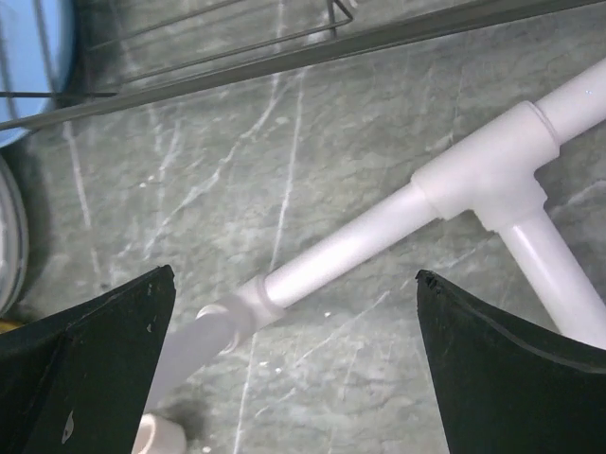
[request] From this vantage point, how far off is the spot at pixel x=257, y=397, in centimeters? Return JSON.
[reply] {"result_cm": 31.9}
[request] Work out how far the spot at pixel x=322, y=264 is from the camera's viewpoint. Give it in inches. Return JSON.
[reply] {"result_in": 9.9}
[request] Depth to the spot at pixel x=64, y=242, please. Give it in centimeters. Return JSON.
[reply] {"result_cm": 37.5}
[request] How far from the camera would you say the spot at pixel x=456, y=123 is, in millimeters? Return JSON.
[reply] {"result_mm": 237}
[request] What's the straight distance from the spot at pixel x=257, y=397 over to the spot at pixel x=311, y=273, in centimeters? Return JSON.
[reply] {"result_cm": 12.8}
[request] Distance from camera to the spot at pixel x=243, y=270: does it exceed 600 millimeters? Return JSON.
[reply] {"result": false}
